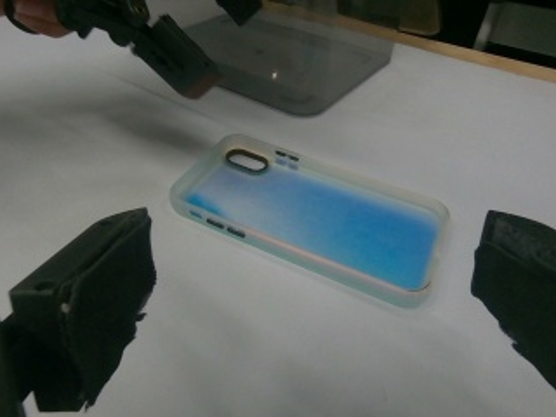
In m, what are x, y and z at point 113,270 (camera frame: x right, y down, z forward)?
(-0.030, 0.011, 0.069)

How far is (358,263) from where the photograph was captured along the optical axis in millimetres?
192

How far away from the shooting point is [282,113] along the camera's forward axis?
300 millimetres

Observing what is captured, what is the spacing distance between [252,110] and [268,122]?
0.071ft

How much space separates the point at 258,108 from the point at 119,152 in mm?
112

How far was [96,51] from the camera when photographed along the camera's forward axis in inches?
15.00

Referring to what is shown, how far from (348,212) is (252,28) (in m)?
0.154

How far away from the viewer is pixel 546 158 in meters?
0.264

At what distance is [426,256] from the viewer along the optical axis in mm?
196

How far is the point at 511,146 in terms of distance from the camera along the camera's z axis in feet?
0.900

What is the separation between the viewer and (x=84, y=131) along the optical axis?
275 millimetres

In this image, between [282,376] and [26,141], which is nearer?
[282,376]

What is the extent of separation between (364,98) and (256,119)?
0.098 metres

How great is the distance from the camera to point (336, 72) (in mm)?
290

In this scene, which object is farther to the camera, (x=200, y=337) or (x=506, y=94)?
(x=506, y=94)

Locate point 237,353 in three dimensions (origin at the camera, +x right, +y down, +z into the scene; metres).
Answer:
(-0.017, 0.060, 0.157)

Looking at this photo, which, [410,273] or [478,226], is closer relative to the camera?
[410,273]

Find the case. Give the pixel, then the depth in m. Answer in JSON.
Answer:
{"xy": [315, 216], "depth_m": 0.215}
